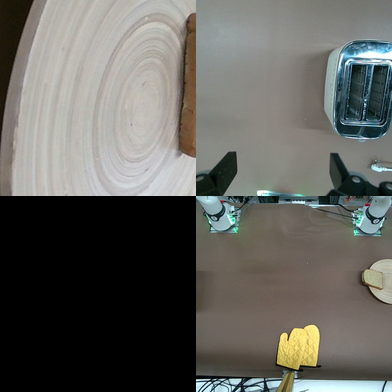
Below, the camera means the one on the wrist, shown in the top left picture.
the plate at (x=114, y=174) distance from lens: 24 centimetres
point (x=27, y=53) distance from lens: 13 centimetres
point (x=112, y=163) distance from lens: 24 centimetres
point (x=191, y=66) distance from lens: 29 centimetres
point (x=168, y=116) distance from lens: 30 centimetres
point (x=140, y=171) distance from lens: 27 centimetres
